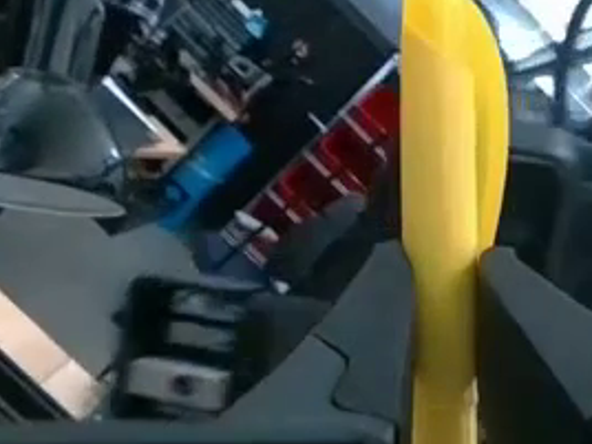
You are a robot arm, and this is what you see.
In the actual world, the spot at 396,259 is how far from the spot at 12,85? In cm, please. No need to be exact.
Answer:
41 centimetres
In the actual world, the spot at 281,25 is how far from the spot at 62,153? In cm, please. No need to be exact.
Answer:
396 centimetres
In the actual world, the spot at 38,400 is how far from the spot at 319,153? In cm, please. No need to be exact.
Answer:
335 centimetres
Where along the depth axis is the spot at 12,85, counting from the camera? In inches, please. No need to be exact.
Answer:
18 inches
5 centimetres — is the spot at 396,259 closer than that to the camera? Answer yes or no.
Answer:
No
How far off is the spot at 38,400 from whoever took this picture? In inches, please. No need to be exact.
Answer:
26 inches
